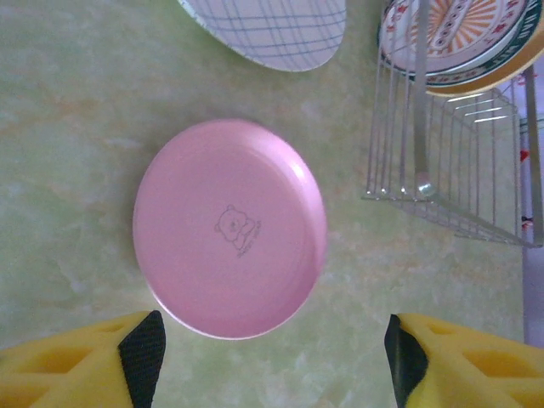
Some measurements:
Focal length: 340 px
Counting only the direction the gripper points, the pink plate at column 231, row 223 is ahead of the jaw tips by 0.205 m.
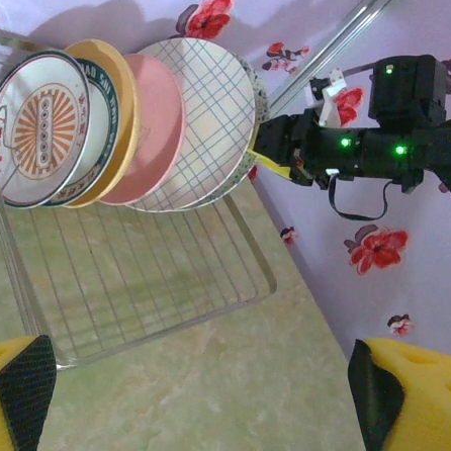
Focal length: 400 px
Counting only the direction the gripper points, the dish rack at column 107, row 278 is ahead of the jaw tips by 0.331 m.
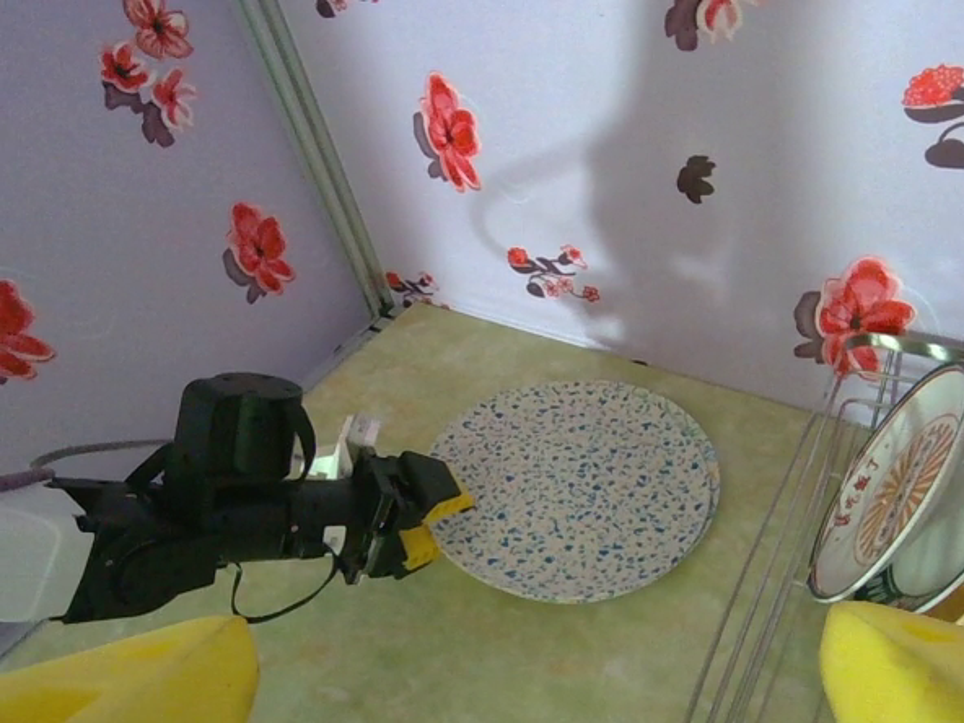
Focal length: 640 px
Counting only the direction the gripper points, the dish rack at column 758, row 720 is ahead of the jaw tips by 0.220 m.
